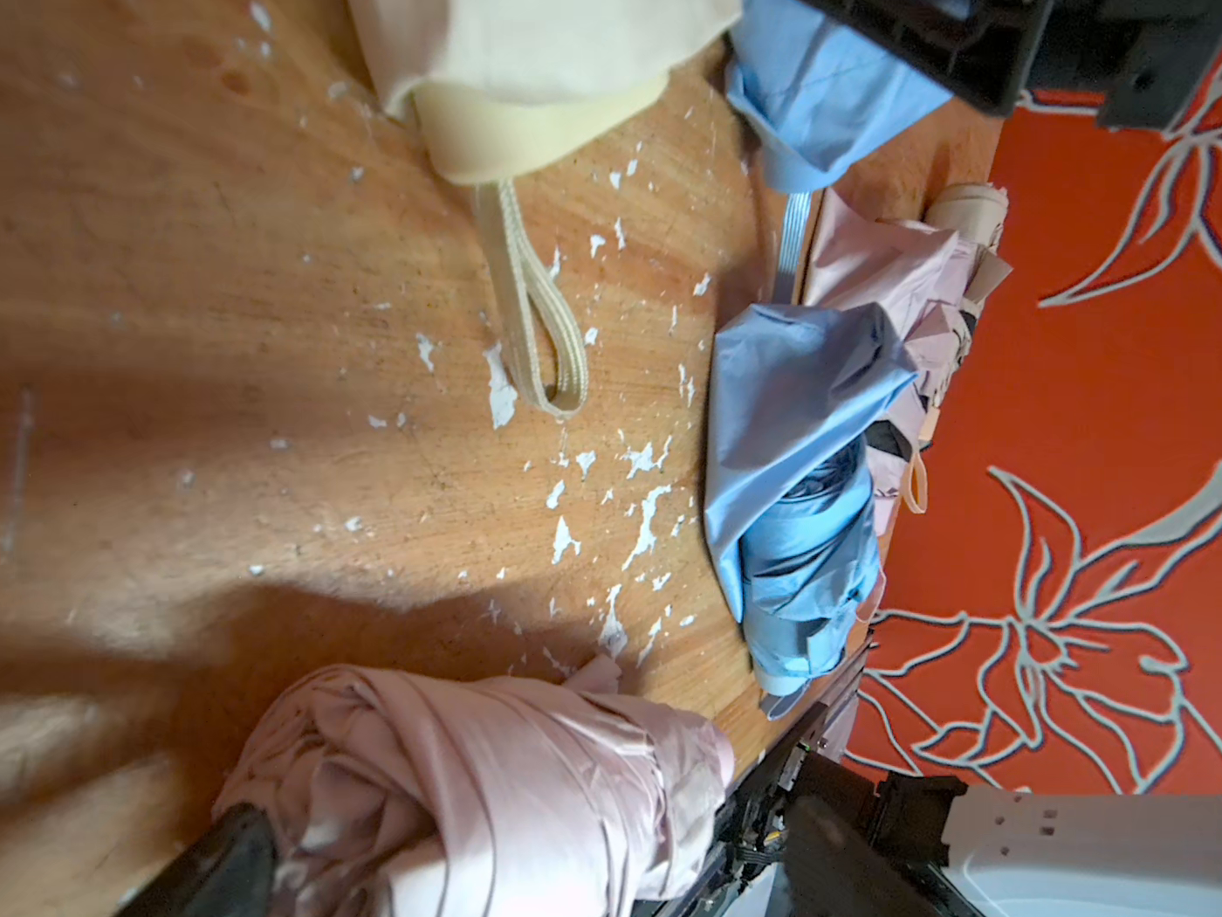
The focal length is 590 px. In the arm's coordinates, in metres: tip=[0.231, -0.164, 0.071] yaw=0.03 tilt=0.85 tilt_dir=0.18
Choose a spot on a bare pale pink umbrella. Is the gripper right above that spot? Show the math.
Bare pale pink umbrella: at (461, 836)
Where the gripper would land: (458, 776)
Error right in the picture ≈ -0.004 m
Error up in the picture ≈ -0.006 m
Picture right, in the arm's axes = (cos(yaw), sin(yaw)) = (cos(0.03), sin(0.03)) = (1.000, 0.030)
Picture up, in the arm's axes = (-sin(yaw), cos(yaw)) = (-0.030, 1.000)
Move = error right × picture right + error up × picture up = -0.004 × (1.000, 0.030) + (-0.006) × (-0.030, 1.000) = (-0.004, -0.006) m
Target = tip + move = (0.231, -0.164) + (-0.004, -0.006) = (0.227, -0.170) m
Length of the move = √((-0.004)² + (-0.006)²) = 0.007 m
Lined up (within 0.02 m)? 0.007 < 0.02, so yes
